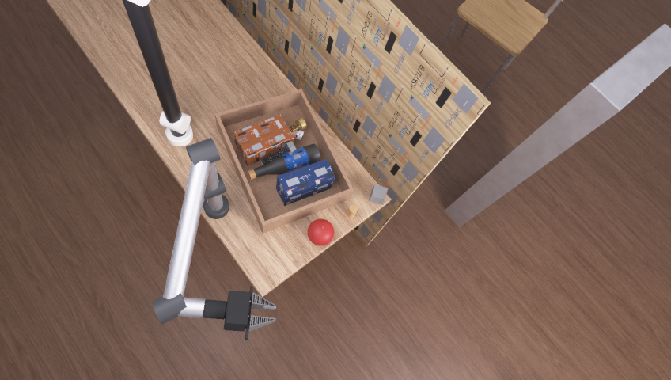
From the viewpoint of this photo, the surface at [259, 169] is 130 cm away.
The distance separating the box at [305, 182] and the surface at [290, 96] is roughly 33 cm.
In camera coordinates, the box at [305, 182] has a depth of 126 cm.
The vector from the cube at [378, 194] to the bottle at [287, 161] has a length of 31 cm.
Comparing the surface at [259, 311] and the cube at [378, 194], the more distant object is the surface at [259, 311].
